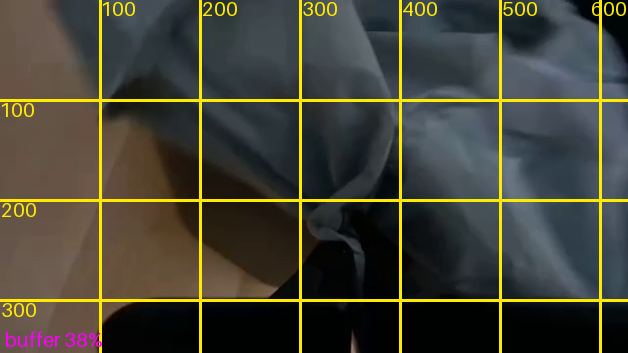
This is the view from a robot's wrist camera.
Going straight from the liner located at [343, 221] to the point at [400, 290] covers four centimetres.
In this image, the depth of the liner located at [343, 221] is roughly ten centimetres.
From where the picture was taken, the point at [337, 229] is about ten centimetres away.
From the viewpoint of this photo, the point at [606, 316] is three centimetres away.
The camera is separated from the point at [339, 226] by ten centimetres.
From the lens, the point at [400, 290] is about six centimetres away.
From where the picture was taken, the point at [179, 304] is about four centimetres away.
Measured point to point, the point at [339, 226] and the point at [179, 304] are seven centimetres apart.
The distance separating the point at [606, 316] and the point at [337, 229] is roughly seven centimetres.
